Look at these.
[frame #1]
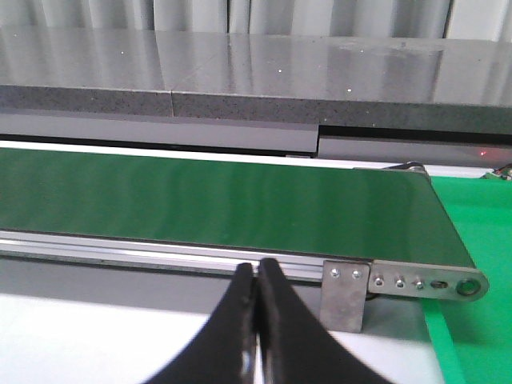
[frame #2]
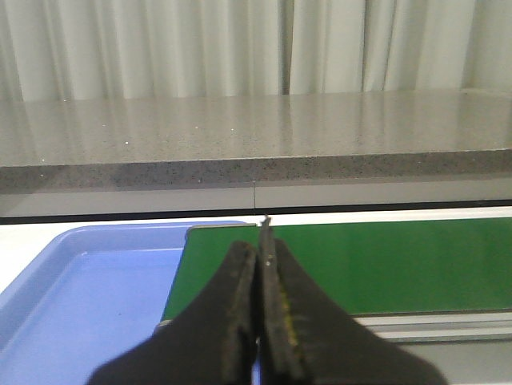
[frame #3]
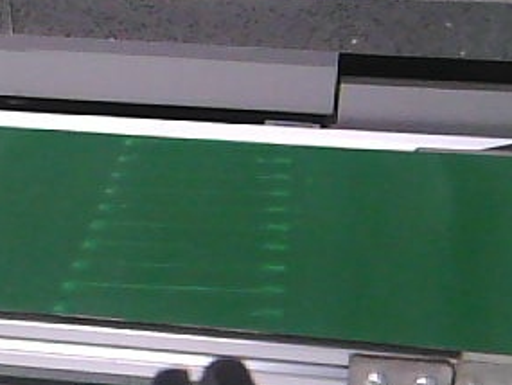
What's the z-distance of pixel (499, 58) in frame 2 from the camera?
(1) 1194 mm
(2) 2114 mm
1
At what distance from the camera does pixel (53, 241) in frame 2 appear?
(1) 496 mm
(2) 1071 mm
1
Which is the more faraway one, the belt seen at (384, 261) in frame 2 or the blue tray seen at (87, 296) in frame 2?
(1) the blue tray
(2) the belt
1
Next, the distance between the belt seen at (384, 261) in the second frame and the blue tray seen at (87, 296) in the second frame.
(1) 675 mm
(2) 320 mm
2
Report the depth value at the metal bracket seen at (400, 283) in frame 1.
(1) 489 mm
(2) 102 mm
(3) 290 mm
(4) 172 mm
3
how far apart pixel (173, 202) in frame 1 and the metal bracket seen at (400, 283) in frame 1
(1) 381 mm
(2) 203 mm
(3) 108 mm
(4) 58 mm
2
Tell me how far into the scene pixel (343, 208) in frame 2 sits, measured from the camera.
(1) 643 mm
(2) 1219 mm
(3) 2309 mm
1
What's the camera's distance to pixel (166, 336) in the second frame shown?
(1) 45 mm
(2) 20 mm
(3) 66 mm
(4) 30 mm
3
